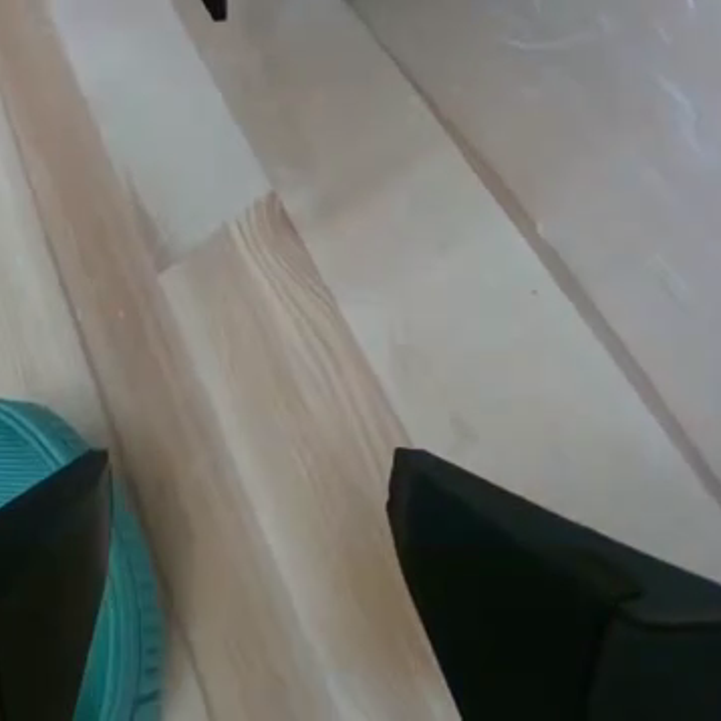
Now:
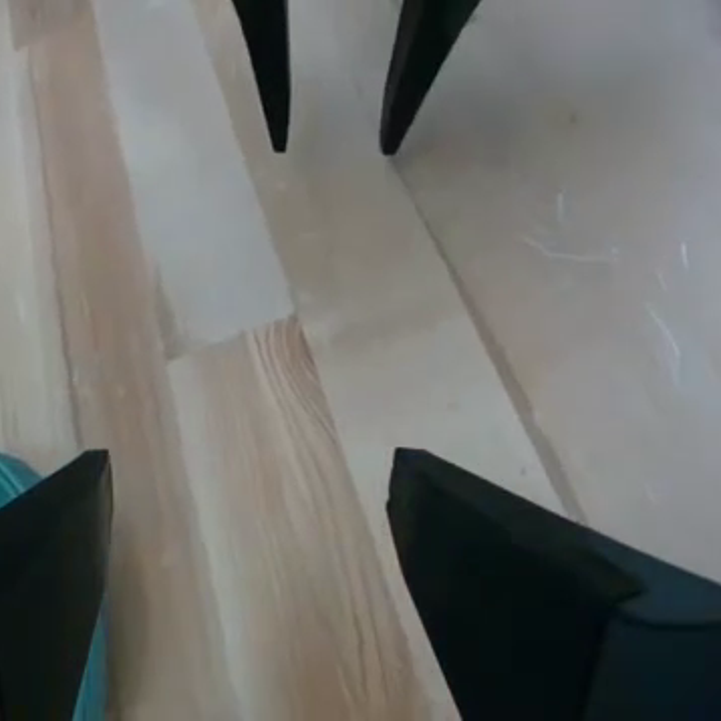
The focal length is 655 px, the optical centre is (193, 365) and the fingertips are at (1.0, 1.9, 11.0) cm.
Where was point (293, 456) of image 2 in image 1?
[296, 336]
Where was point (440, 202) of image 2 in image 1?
[400, 27]
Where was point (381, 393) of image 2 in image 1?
[374, 250]
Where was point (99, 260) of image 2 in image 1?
[76, 190]
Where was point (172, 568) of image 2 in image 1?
[203, 477]
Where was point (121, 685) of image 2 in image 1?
[175, 593]
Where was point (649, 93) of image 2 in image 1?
out of view
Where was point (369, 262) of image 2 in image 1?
[338, 115]
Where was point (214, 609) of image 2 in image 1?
[249, 506]
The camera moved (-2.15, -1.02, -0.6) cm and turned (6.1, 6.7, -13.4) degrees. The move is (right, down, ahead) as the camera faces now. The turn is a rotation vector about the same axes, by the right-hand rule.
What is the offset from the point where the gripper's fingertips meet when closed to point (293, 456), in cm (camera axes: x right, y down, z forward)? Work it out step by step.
Same point in image 1: (296, 336)
Lens distortion: small
Without the rotation = (296, 336) rotated by (-6.1, -6.7, 13.4) degrees = (215, 421)
Disparity in x = 215 - 293 = -78 px
Pixels from centre = 215 - 193 = 22 px
Depth = (focal length * move right - pixels from centre * move ahead) / disparity = (655 * (-2.15) - 22 * (-0.6)) / (-78) = (-1408.25 - (-13.2)) / (-78) = -1395.05 / (-78) = 17.9 cm
Right of the camera = (x - centre x) * depth / focal length = (293 - 193) * 17.9 / 655 = 2.7 cm
Down from the camera = (y - centre y) * depth / focal length = (456 - 365) * 17.9 / 655 = 2.5 cm
Offset = (right, down, depth) - fingertips = (2.7, 2.5, 17.9) - (1.0, 1.9, 11.0) = (1.7, 0.6, 6.9) cm
Would closing now pinch that exact spot? no
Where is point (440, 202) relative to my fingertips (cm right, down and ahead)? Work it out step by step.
Same point in image 1: (400, 27)
Lens distortion: small
Without the rotation = (400, 27) rotated by (-6.1, -6.7, 13.4) degrees = (371, 163)
Disparity in x = 371 - 440 = -69 px
Pixels from centre = 371 - 193 = 178 px
Depth = (focal length * move right - pixels from centre * move ahead) / disparity = (655 * (-2.15) - 178 * (-0.6)) / (-69) = (-1408.25 - (-106.8)) / (-69) = -1301.45 / (-69) = 18.9 cm
Right of the camera = (x - centre x) * depth / focal length = (440 - 193) * 18.9 / 655 = 7.1 cm
Down from the camera = (y - centre y) * depth / focal length = (202 - 365) * 18.9 / 655 = -4.7 cm
Offset = (right, down, depth) - fingertips = (7.1, -4.7, 18.9) - (1.0, 1.9, 11.0) = (6.1, -6.6, 7.9) cm
Would closing now pinch that exact spot? no
